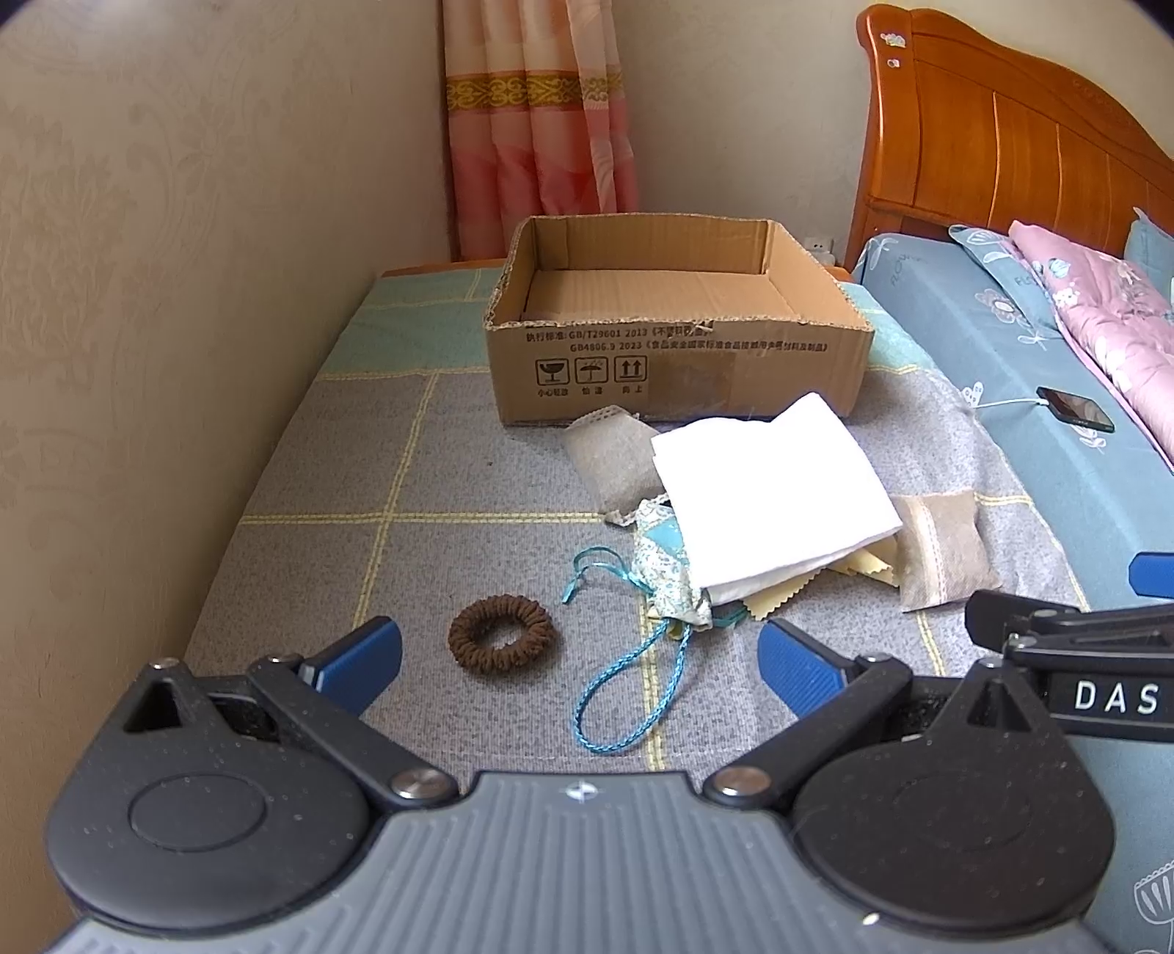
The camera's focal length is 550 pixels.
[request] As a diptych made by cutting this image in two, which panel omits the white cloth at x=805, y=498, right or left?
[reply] left
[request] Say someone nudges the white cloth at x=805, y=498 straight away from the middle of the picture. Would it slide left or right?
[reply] right
